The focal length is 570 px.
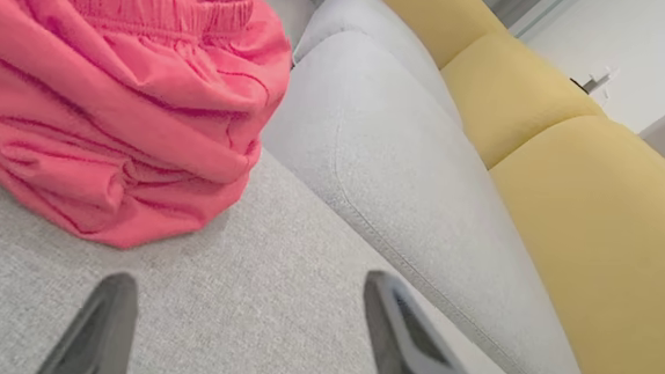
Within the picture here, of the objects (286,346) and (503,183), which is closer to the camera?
(286,346)

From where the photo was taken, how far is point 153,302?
0.739 feet

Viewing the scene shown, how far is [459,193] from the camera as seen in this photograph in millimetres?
946

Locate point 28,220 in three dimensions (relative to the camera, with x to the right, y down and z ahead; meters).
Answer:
(-0.117, 0.012, 0.205)

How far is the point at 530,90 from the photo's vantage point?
1982 millimetres

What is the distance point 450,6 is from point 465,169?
184.0 cm

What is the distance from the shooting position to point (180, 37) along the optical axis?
0.244 metres

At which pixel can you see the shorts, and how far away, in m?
(65,52), 0.193 m

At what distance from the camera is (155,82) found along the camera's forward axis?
0.694 ft

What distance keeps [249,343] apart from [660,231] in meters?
1.060

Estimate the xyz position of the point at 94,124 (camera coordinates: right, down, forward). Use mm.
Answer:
(-93, -25, 215)

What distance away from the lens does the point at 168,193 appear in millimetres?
254

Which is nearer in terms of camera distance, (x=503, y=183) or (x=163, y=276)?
(x=163, y=276)

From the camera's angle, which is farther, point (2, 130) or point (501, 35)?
point (501, 35)

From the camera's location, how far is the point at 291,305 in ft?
0.988

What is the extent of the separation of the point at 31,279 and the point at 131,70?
8.8cm

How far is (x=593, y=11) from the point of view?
2.959 meters

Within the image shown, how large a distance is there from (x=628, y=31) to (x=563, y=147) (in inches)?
48.40
